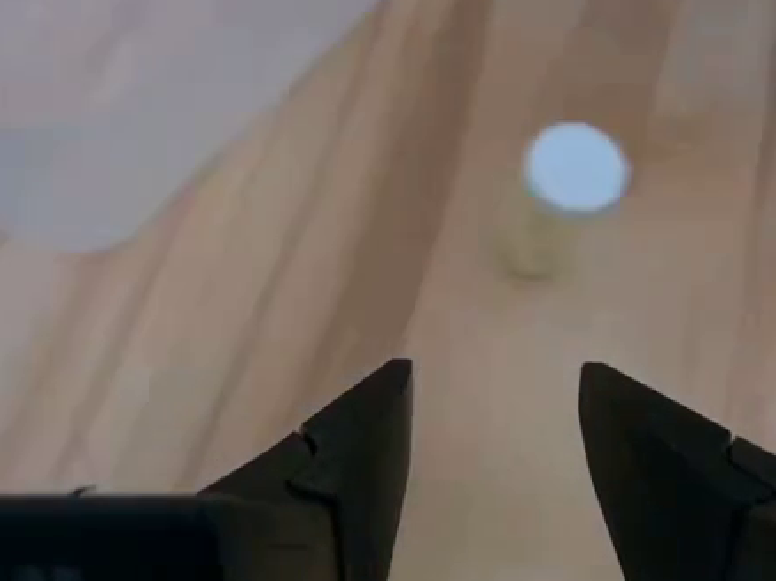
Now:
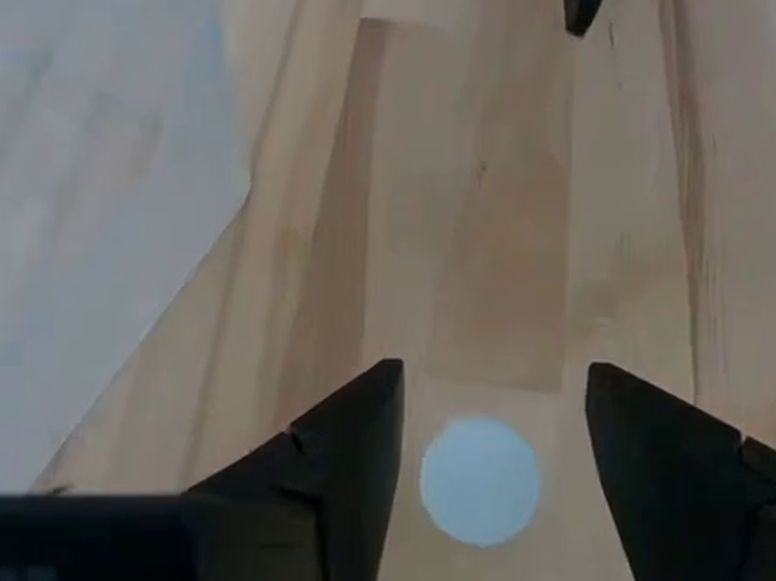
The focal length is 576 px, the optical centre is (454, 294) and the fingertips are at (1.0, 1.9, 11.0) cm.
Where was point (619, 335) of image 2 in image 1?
[691, 164]
